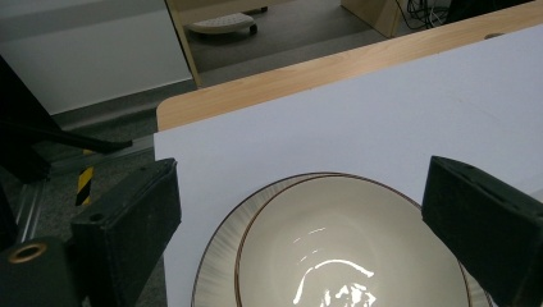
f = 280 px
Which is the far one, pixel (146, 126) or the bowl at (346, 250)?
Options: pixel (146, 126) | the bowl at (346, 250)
pixel (146, 126)
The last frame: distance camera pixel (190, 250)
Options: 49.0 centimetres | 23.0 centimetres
23.0 centimetres
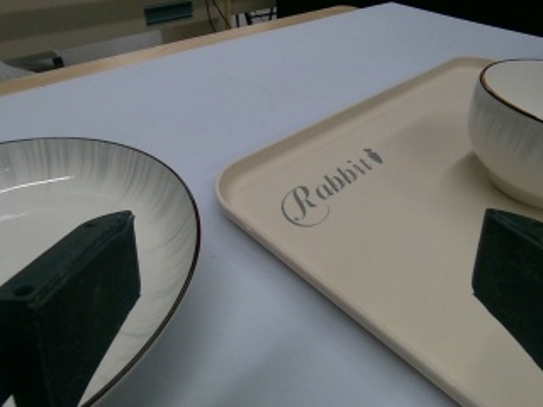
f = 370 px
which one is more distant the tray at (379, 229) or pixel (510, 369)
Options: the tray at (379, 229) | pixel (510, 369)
the tray at (379, 229)
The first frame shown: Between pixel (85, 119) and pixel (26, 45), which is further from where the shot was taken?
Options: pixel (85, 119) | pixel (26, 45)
pixel (85, 119)
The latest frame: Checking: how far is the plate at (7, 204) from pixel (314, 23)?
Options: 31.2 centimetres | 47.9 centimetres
47.9 centimetres
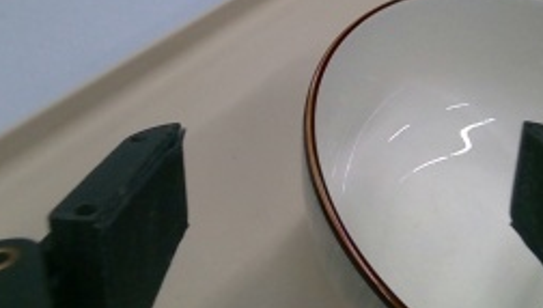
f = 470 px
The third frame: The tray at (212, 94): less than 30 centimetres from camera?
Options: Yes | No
Yes
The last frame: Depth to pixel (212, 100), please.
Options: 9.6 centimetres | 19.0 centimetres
19.0 centimetres
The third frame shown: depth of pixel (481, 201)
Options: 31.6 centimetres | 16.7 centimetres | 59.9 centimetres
16.7 centimetres
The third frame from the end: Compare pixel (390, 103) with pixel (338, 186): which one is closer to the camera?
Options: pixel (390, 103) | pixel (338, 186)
pixel (338, 186)
